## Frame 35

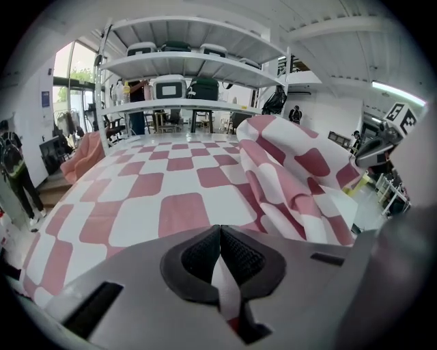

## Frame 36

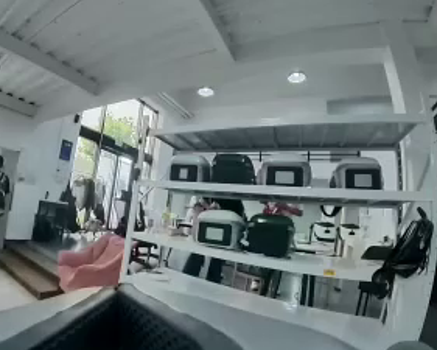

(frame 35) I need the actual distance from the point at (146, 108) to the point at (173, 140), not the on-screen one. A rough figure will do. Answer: 16 in
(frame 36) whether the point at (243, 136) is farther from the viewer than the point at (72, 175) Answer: no
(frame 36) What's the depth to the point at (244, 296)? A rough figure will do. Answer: 73 in
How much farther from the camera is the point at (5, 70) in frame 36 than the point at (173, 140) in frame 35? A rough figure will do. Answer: 48 in
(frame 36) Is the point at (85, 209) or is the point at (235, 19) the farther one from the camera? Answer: the point at (85, 209)
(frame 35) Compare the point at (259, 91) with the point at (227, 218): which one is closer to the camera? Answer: the point at (227, 218)
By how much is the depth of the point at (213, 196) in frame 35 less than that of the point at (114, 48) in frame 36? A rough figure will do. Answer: 79 in
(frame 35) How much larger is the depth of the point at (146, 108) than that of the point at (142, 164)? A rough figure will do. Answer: 19 in
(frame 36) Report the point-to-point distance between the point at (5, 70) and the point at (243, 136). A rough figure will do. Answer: 130 in
